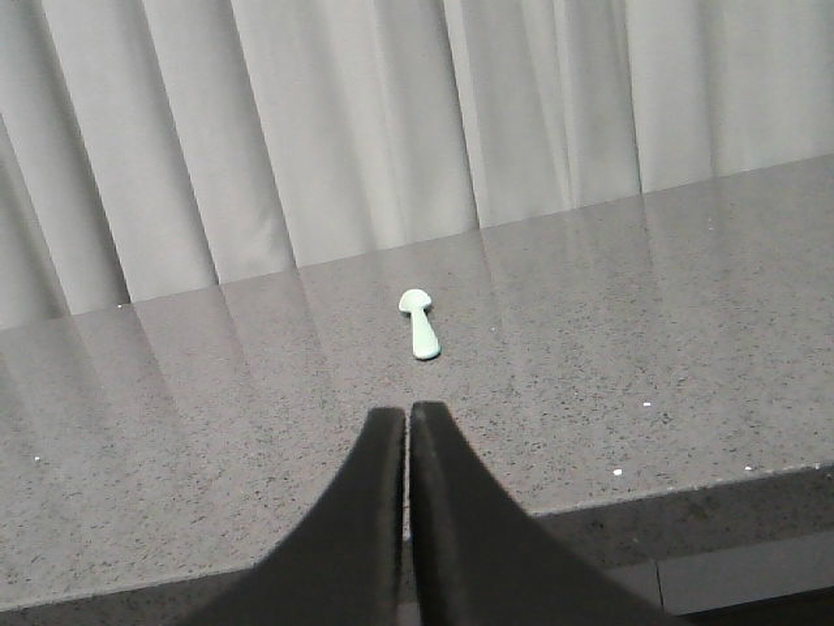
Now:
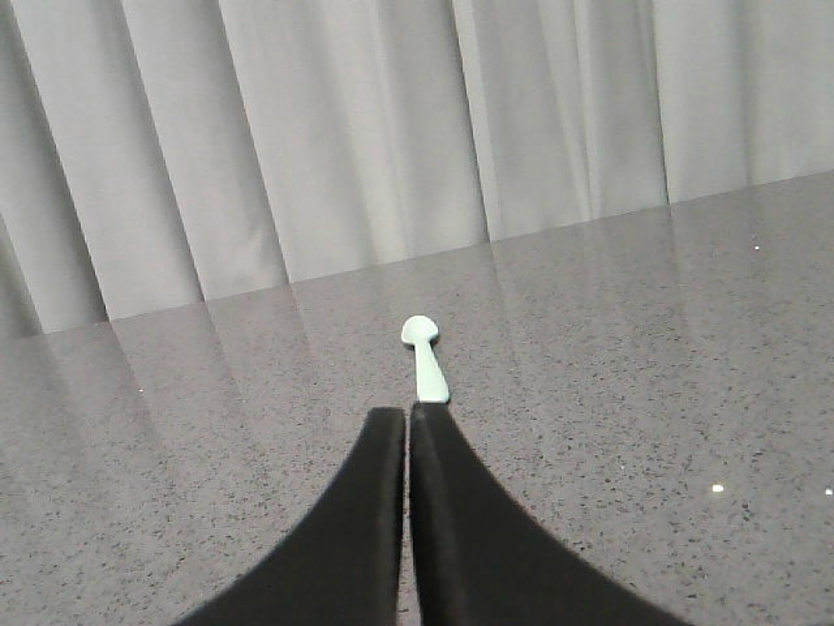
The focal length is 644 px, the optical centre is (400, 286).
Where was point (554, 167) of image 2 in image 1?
[538, 160]
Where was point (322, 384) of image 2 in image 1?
[331, 345]
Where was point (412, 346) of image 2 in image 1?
[408, 313]
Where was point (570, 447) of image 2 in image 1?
[537, 383]
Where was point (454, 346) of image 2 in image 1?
[445, 313]
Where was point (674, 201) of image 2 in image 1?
[646, 191]
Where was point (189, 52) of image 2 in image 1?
[206, 57]
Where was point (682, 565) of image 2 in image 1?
[614, 454]
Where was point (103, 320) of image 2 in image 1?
[126, 302]
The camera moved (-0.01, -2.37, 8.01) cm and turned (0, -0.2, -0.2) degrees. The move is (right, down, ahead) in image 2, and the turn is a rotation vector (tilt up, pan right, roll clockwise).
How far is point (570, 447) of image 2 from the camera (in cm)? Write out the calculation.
Same point in image 1: (537, 383)
Lens distortion: small
Without the rotation = (537, 383) rotated by (0, 0.2, 0.2) degrees = (539, 384)
Shift in y = 384 - 447 = -63 px
Pixels from centre = 384 - 286 = 98 px
Depth = (focal length * move down - pixels from centre * move ahead) / shift = (644 * (-2.37) - 98 * 8.01) / (-63) = (-1526.28 - 784.98) / (-63) = -2311.26 / (-63) = 36.7 cm
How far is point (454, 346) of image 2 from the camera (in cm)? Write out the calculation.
Same point in image 1: (445, 313)
Lens distortion: small
Without the rotation = (445, 313) rotated by (0, 0.2, 0.2) degrees = (447, 313)
Shift in y = 313 - 346 = -33 px
Pixels from centre = 313 - 286 = 27 px
Depth = (focal length * move down - pixels from centre * move ahead) / shift = (644 * (-2.37) - 27 * 8.01) / (-33) = (-1526.28 - 216.27) / (-33) = -1742.55 / (-33) = 52.8 cm
